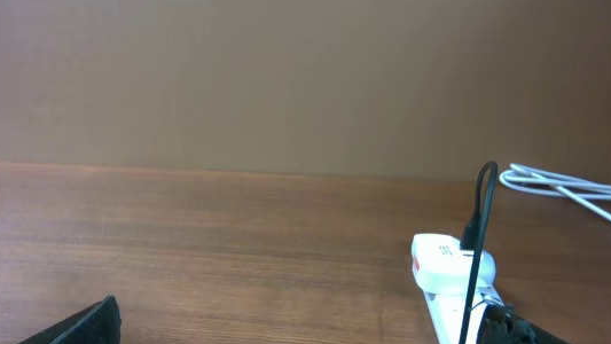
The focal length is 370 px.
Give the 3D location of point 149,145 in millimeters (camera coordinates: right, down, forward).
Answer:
(-267, -46, 635)

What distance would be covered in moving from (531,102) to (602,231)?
0.21 meters

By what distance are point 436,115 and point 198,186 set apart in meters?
0.39

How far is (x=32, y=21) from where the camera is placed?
1.836 feet

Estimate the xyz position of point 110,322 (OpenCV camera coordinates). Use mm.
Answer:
(-48, 37, 88)

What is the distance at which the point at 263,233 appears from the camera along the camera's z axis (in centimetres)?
47.0

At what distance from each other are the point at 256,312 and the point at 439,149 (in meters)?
0.42

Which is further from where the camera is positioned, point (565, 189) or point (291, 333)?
point (565, 189)

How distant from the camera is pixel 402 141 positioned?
616 millimetres

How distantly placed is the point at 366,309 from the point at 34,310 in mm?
312

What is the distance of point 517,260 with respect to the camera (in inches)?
17.05

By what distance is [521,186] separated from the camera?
0.61 meters

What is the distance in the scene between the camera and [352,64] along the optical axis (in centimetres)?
56.8

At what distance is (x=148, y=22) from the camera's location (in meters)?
0.56

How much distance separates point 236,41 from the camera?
56.1cm

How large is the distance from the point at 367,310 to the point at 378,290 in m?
0.03

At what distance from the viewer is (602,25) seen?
0.53 meters

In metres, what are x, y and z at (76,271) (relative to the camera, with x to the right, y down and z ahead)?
(-0.246, 0.107, 0.390)

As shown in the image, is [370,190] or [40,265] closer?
[40,265]

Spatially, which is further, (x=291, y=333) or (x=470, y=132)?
(x=470, y=132)

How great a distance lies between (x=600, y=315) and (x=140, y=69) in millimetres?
661

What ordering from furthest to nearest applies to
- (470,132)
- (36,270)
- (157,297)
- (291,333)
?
(470,132), (36,270), (157,297), (291,333)

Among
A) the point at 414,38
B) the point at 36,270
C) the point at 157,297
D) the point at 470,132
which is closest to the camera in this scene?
the point at 157,297
